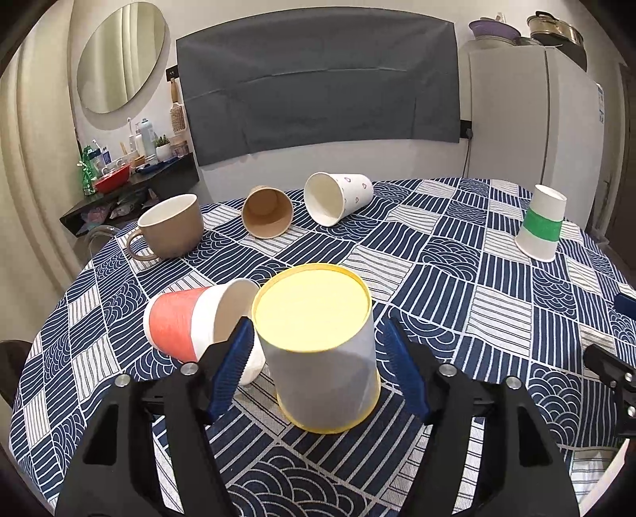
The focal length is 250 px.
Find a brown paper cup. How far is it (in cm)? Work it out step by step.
Pixel: (268, 208)
Edge pixels: (261, 238), (273, 188)
Span in the image = √((273 − 261)² + (238 − 188)²) = 51 px
Actual span ≈ 7.1 cm
Depth = focal length × actual span ÷ span in the image = 250 × 7.1 ÷ 51 = 34.8 cm
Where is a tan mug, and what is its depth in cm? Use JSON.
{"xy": [171, 228], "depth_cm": 27.8}
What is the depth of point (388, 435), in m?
0.122
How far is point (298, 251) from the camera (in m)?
0.299
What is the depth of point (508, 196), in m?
0.406
